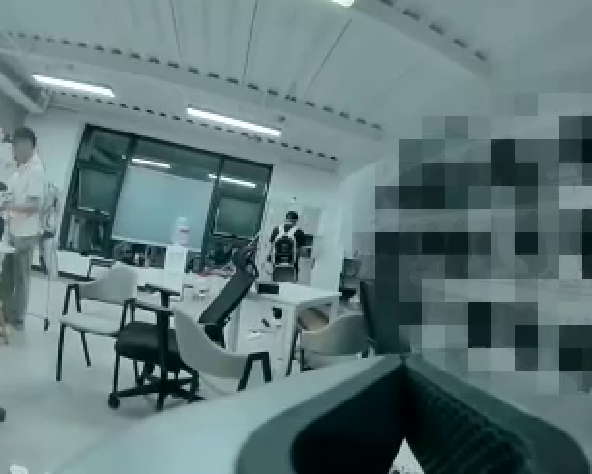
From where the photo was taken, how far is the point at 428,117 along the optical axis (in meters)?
2.983

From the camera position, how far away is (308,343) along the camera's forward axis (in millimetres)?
1751

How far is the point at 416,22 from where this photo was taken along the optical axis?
168.8 centimetres

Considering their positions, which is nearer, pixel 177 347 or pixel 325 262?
pixel 177 347

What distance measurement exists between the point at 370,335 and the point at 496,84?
7.339 ft

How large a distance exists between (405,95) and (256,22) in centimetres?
165.5

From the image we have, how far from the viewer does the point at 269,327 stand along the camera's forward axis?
376.3cm

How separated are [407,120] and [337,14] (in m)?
1.742

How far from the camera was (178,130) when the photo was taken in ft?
16.066

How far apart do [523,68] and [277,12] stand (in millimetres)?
2115

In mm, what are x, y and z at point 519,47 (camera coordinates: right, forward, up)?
(1626, 1535, 1509)

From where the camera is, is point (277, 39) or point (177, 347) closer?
point (177, 347)

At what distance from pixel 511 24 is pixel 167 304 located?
10.422 feet

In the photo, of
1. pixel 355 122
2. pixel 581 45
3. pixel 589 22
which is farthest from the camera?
pixel 355 122

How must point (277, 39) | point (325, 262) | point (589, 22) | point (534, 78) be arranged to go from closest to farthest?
point (589, 22) < point (534, 78) < point (277, 39) < point (325, 262)

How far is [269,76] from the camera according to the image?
307.9 cm

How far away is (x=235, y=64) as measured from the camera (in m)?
2.968

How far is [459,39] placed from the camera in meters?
1.732

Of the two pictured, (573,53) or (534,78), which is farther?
(534,78)

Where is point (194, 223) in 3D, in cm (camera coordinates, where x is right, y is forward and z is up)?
(-174.8, 521.6, 21.8)

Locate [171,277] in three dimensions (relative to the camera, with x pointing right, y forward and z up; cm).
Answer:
(-197.6, 476.7, -63.8)

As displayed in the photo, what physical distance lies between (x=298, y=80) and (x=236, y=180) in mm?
2400

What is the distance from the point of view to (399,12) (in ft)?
5.450
